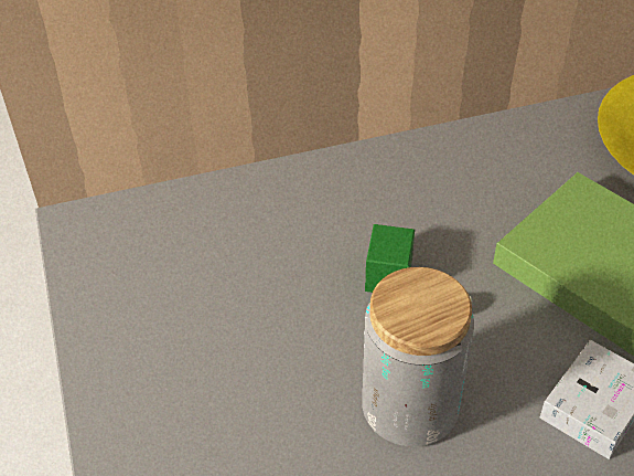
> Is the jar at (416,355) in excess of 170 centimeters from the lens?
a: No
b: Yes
a
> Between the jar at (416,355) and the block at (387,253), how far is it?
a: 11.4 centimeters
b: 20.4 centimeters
b
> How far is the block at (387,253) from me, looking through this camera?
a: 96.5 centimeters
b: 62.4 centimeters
a
